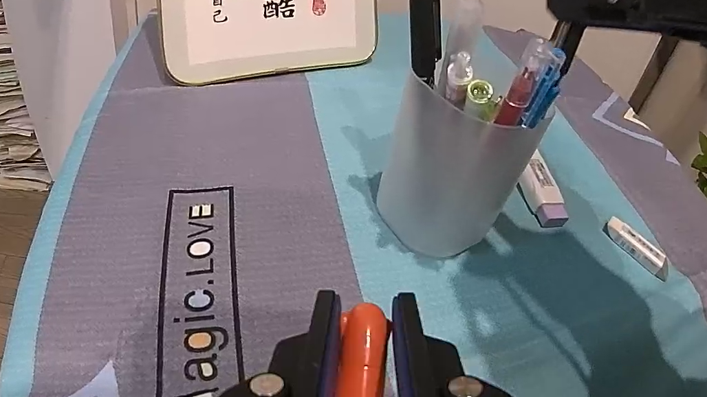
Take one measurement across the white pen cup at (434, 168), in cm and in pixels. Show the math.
Real size ≈ 6.7 cm
Endpoints: (389, 155), (512, 190)
Apparent size = sqrt((512 - 389)^2 + (190 - 155)^2) = 128 px
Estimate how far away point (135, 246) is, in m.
0.197
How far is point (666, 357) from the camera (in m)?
0.205
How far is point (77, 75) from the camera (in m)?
0.584
